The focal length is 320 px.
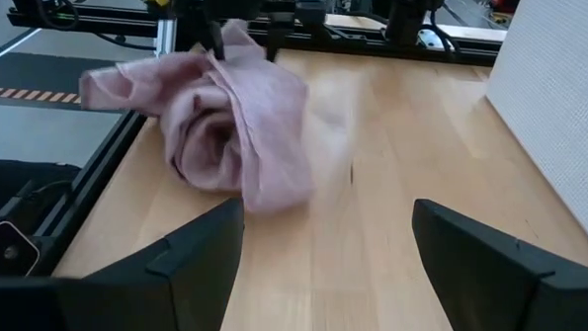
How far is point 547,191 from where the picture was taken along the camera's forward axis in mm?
328

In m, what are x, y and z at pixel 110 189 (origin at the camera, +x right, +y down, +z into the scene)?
(-0.171, 0.022, 0.303)

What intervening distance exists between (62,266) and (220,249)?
233 millimetres

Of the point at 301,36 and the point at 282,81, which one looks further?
the point at 301,36

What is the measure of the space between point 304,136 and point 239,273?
0.180 meters

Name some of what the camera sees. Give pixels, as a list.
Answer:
- crumpled pink cloth (228, 122)

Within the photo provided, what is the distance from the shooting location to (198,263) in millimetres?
69

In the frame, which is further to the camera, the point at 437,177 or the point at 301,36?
the point at 301,36

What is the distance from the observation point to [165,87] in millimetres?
327

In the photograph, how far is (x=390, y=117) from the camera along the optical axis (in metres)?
0.411

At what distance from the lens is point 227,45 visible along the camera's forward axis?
35.6 centimetres

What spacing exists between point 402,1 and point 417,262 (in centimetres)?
41.4

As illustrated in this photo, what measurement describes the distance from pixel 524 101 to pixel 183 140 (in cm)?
38.5

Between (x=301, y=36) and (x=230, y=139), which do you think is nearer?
(x=230, y=139)

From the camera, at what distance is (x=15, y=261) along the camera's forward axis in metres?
0.233

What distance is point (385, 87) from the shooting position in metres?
0.467

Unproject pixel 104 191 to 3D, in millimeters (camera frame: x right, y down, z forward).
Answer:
(-177, 24, 303)

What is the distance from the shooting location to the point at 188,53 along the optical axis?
1.072ft
